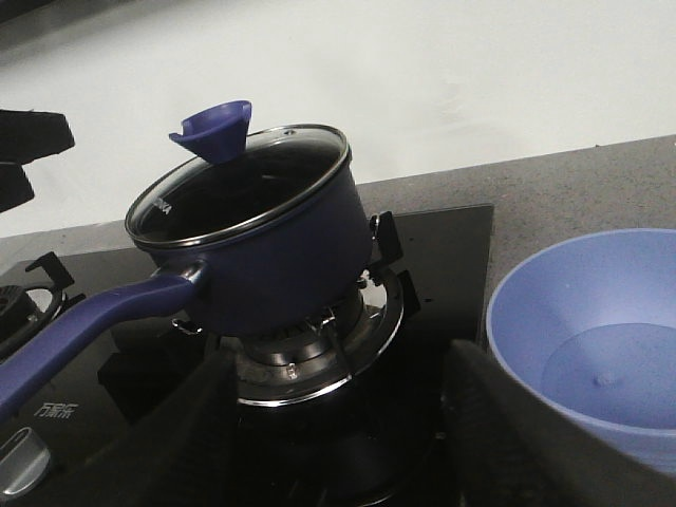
* **lens-to-point at (435, 48) distance (mm):** 550
* **the point at (288, 243) distance to camera (mm):** 321
* **the point at (310, 85) camera range (mm):** 609
* **farther from lens, the point at (450, 378) or the point at (62, 45):** point at (62, 45)
* **further back: the point at (243, 330) or the point at (508, 326):** point at (243, 330)
* **true distance the point at (435, 48) to the point at (243, 330) (mm):** 371
* **the point at (450, 378)–the point at (62, 45) distance (mm):** 727
